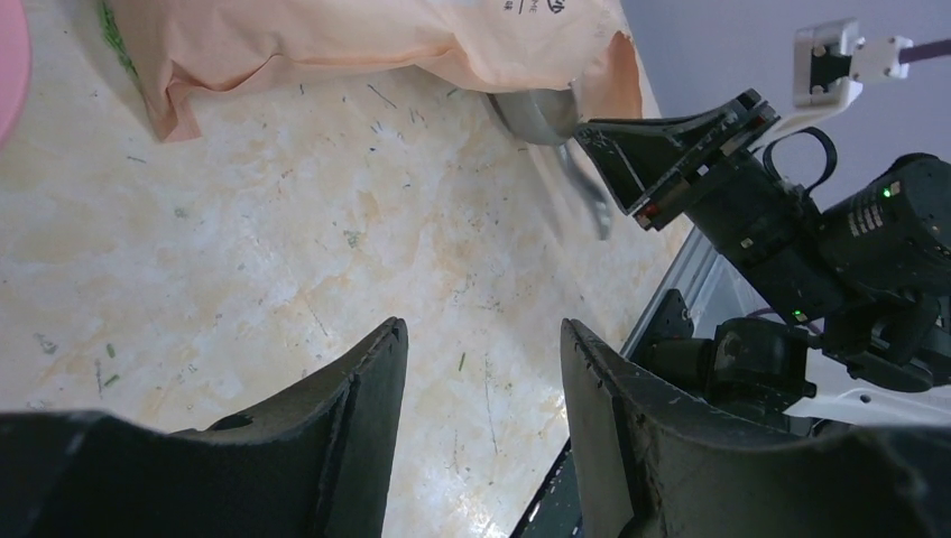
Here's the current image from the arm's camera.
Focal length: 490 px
Query: If every pixel's y were replaced by height minus y, which side would the bag at (206, 45) land on, right or left?
Result: Left
Query: Seen through the back of a slide of this image, which side holds the bag at (206, 45), right or left?
Result: Right
